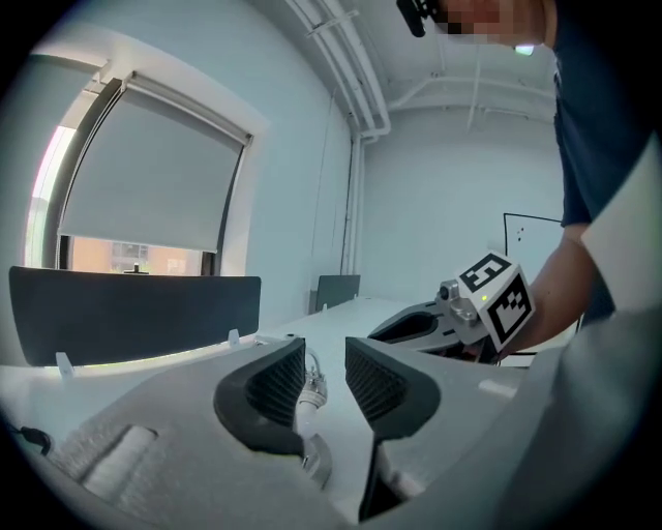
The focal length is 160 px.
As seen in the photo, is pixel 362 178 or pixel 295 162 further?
pixel 362 178

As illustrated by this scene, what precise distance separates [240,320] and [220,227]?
48.3 cm

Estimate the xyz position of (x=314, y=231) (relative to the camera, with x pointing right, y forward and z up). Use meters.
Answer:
(-0.105, 1.067, 0.229)

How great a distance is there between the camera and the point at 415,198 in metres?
1.55

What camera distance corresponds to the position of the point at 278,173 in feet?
2.36

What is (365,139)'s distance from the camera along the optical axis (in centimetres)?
163.6

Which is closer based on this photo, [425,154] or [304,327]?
[304,327]

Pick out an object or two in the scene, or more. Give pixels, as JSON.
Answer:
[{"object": "slim silver metal desk lamp", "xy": [307, 399]}]

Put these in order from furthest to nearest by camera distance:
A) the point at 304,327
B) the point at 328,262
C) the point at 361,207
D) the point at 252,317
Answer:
the point at 361,207 > the point at 328,262 > the point at 304,327 > the point at 252,317

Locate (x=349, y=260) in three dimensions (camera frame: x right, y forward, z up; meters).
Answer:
(0.190, 1.550, 0.039)

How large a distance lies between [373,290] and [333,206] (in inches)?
39.38

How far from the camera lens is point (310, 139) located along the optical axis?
3.021 ft

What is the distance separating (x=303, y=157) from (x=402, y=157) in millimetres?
1437

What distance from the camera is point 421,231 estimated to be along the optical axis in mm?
1521

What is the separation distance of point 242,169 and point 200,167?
0.22 m

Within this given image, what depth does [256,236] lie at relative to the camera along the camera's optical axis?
0.64m

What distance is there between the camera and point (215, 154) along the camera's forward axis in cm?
57.1

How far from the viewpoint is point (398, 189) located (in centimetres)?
162.2
